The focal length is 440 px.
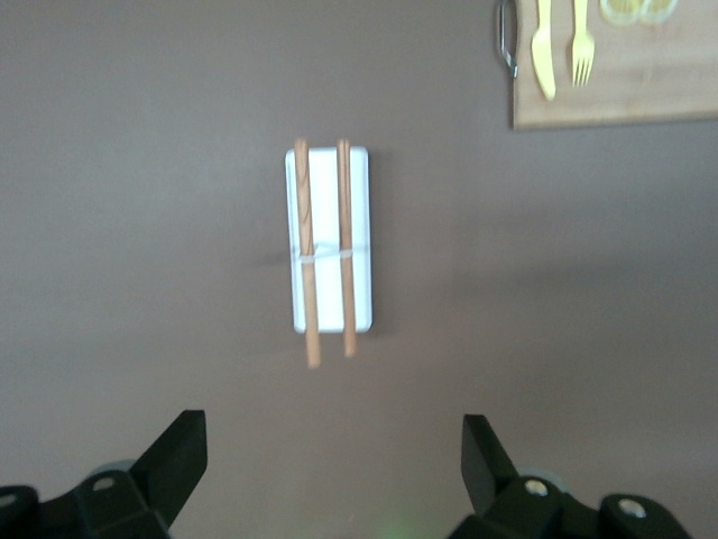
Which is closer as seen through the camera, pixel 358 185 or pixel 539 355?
pixel 358 185

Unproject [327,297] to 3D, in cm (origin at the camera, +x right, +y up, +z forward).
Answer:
(-4.4, -2.8, 54.2)

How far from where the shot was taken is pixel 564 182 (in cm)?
57.0

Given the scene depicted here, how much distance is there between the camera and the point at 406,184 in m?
0.570

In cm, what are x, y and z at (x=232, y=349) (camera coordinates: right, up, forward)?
(-18.3, -10.6, 61.1)

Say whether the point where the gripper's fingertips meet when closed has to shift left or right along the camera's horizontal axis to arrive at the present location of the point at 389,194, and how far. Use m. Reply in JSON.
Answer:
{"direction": "right", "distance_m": 0.046}

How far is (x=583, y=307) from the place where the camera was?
1.975 ft

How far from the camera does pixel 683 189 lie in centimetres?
57.2

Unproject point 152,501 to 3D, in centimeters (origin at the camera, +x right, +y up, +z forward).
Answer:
(-5.6, -6.0, 11.5)

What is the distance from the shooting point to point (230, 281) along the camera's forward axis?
1.945 feet

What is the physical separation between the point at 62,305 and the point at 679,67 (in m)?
0.865

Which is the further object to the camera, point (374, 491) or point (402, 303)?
point (374, 491)

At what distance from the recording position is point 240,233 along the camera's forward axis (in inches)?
22.86

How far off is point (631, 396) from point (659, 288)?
163 millimetres

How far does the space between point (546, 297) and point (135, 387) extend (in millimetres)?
597

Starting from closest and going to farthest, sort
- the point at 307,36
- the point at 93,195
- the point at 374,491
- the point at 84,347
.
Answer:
the point at 307,36 → the point at 93,195 → the point at 84,347 → the point at 374,491

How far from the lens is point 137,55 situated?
1.765 feet

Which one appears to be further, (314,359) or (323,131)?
(323,131)

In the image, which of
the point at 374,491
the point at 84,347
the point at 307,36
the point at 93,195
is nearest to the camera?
the point at 307,36

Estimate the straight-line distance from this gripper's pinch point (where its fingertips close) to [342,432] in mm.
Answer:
502

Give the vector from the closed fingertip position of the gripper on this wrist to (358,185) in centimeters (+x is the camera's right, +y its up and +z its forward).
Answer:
(0.5, 17.7, 40.1)

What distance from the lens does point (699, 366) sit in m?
0.619

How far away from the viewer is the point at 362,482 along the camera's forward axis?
652 millimetres

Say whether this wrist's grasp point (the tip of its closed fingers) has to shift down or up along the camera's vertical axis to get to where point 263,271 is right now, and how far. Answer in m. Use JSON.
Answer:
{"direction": "up", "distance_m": 0.066}

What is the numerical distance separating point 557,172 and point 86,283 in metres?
0.650

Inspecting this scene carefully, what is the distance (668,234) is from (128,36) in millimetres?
745

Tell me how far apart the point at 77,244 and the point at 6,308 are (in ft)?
0.463
